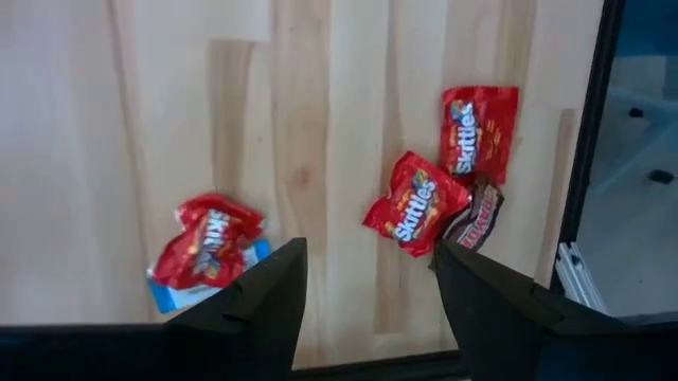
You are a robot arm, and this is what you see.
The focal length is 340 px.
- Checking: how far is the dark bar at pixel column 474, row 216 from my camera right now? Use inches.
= 10.9
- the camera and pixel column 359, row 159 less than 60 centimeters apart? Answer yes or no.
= yes
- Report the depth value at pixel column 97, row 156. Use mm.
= 238
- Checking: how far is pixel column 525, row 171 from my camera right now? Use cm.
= 31.0
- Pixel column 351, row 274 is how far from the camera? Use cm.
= 30.1
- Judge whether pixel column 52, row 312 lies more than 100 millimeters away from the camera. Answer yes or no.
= yes
